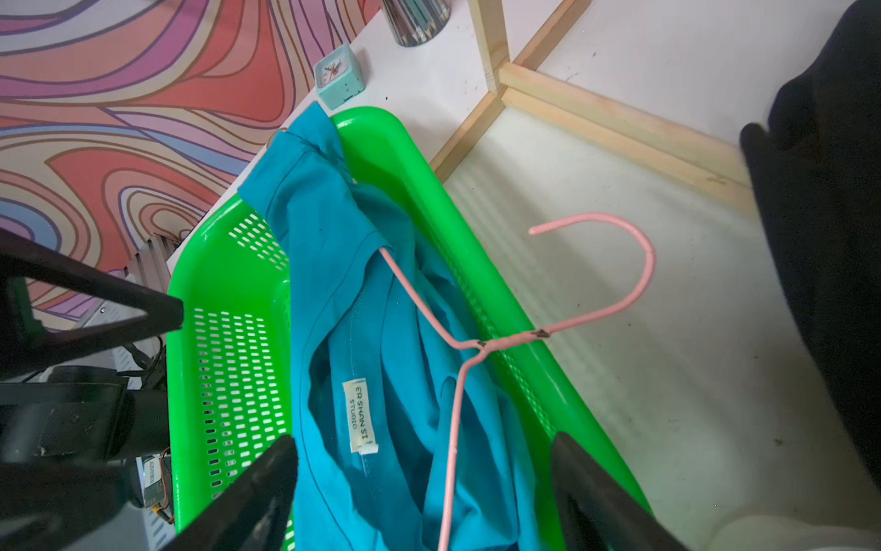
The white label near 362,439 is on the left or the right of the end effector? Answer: left
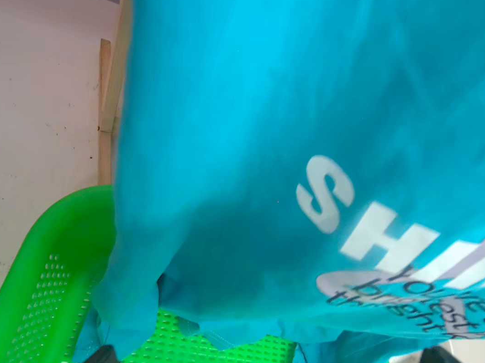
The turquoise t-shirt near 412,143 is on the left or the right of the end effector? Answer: right
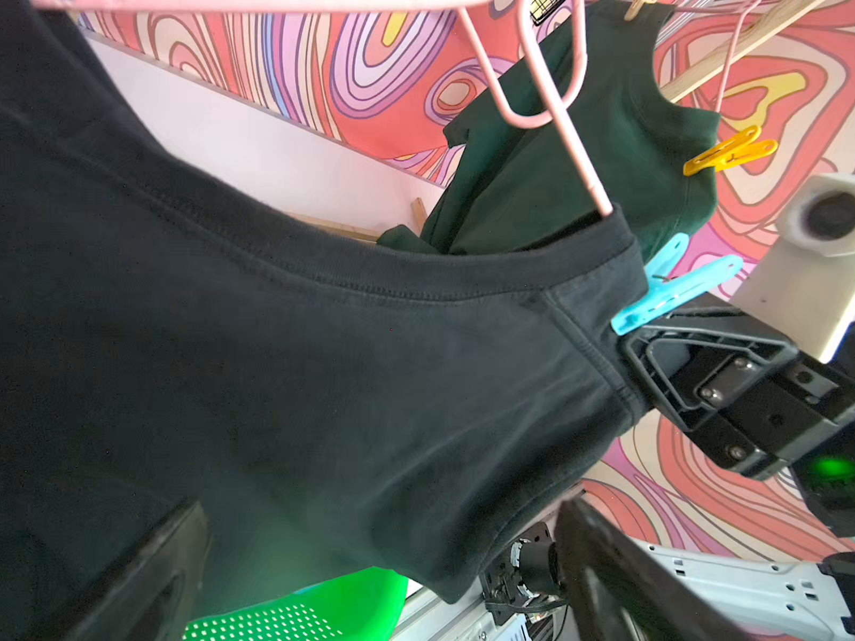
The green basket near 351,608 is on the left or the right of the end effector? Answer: left
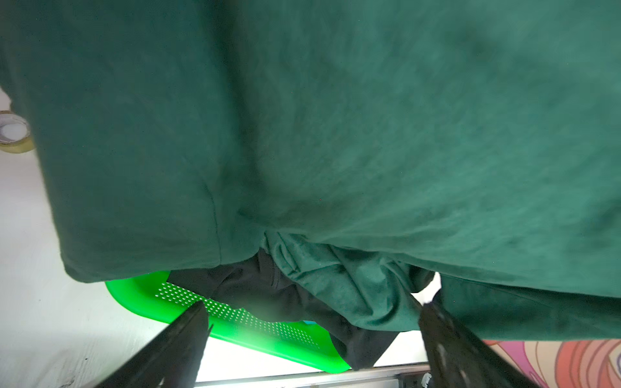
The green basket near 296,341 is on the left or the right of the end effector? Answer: left
